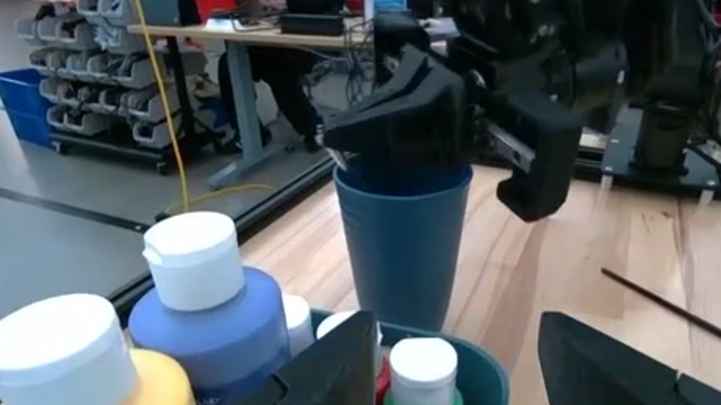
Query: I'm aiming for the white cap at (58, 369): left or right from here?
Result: left
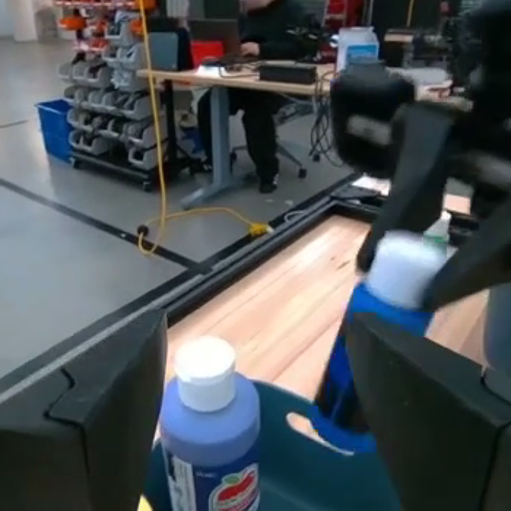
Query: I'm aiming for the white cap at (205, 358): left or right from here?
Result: left
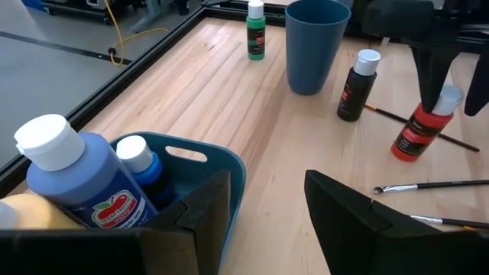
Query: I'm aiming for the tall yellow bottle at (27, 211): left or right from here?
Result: left
